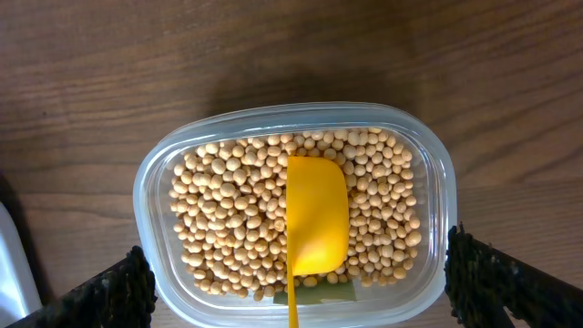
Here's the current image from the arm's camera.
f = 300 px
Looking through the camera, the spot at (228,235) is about 16.8 centimeters away.
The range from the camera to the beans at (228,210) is 16.5 centimeters.
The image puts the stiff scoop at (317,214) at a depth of 14.8 centimeters.
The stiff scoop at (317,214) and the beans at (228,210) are 5.1 centimeters apart.
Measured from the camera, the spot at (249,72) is 20.4 centimeters away.
